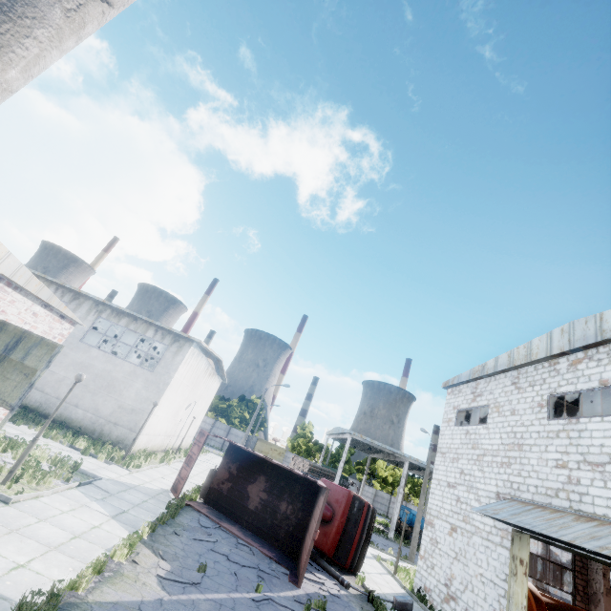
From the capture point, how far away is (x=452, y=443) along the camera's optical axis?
1733 cm

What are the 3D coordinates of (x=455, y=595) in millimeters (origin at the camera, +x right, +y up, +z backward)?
(6372, -12278, -12945)

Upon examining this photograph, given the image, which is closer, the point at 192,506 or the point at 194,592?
the point at 194,592

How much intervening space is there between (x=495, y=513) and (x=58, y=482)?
1534 cm

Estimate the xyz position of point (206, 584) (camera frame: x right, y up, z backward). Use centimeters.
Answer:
(-265, -748, -818)

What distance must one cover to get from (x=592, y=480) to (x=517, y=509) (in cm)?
259

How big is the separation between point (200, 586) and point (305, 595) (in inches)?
158

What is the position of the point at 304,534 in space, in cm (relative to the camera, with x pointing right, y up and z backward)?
(-6, -969, -1295)

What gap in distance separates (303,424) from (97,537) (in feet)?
226

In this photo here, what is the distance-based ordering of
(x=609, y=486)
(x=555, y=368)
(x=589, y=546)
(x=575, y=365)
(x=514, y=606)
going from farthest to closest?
1. (x=555, y=368)
2. (x=575, y=365)
3. (x=514, y=606)
4. (x=609, y=486)
5. (x=589, y=546)

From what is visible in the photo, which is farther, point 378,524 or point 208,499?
point 378,524

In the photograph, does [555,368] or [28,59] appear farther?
[555,368]

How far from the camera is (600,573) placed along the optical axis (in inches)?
640

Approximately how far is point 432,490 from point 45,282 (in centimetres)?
2947

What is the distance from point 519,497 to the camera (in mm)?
11828

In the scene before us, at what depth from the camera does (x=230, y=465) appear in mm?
15727

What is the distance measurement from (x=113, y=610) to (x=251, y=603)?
3982 millimetres

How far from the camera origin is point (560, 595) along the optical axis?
32.7 m

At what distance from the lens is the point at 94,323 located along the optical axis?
71.2 feet

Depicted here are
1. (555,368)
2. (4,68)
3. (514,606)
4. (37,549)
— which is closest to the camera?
(4,68)

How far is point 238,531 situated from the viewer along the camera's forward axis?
43.0ft

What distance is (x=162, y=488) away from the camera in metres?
15.1

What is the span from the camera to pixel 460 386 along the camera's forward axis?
1889cm
